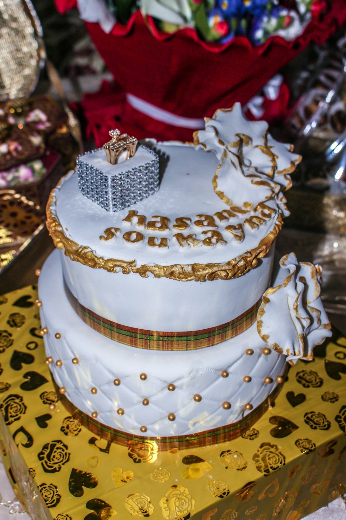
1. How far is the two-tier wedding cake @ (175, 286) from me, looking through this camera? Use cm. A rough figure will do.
75 centimeters
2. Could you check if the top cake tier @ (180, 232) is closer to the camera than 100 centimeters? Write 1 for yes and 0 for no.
1
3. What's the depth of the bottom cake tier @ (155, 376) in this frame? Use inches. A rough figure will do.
31 inches
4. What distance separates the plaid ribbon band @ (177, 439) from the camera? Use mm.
831 millimeters
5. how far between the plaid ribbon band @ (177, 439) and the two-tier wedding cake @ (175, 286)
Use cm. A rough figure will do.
19 centimeters
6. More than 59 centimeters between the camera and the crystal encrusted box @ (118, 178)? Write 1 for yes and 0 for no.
1
